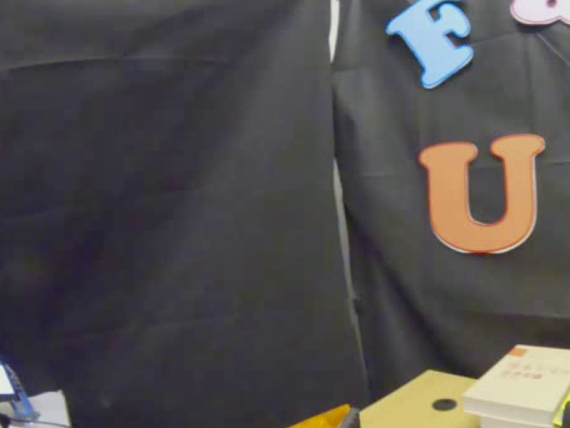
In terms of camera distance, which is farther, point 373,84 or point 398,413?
point 373,84

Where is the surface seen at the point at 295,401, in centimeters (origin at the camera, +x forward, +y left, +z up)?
(118.4, 1.2, -66.0)

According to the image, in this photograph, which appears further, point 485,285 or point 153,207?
point 153,207

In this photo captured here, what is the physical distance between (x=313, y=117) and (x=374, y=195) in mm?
357

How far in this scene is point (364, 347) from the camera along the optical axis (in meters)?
1.293

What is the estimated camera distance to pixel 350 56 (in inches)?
51.35

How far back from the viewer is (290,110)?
1264mm

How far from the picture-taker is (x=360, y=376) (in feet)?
4.193

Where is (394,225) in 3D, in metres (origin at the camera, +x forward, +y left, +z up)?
(1.156, -0.315, -0.039)

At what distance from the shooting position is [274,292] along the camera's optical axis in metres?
1.206

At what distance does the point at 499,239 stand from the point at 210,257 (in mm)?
779

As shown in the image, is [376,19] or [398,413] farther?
[376,19]

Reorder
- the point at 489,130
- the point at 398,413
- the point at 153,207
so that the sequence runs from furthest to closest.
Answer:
the point at 153,207
the point at 489,130
the point at 398,413

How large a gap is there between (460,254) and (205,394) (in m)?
0.871

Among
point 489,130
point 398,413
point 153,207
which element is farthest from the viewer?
point 153,207

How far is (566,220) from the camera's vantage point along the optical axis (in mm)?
738

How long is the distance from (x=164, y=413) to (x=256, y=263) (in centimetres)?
59.1

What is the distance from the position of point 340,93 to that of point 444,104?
1.322 feet

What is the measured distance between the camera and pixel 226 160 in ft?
3.898

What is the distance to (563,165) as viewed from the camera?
0.747 metres

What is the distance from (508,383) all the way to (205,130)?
1.048 m

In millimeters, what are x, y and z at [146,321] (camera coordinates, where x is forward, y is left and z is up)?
(1086, 415, -314)

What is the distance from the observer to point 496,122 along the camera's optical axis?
892 millimetres
